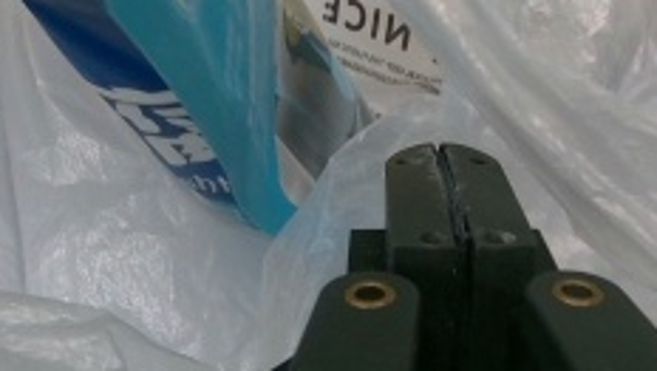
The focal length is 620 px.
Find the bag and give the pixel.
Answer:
(596, 106)

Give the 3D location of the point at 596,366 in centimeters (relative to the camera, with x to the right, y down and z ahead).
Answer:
(2.6, 1.8, 5.8)

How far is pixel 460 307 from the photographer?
8.3cm

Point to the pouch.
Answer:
[140,9]

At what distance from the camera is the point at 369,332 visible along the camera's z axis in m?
0.067

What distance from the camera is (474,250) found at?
3.13 inches

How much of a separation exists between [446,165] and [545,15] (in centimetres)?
7.0

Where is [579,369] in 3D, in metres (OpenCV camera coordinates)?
(0.025, 0.018, 0.058)

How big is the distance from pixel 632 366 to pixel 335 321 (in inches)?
1.23

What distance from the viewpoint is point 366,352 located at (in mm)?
64

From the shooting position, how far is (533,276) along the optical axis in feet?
0.259

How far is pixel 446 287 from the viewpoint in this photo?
0.081 meters

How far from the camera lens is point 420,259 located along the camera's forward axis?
3.18 inches

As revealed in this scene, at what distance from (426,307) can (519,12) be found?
107mm

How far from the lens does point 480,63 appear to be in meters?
0.155
